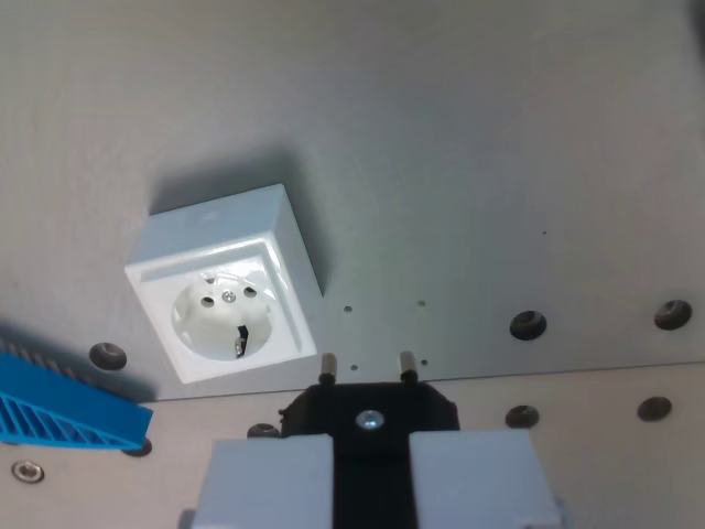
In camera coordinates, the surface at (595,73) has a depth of 26.8 centimetres.
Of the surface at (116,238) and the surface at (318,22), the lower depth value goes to the surface at (318,22).
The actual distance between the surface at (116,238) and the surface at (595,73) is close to 21.7 centimetres.
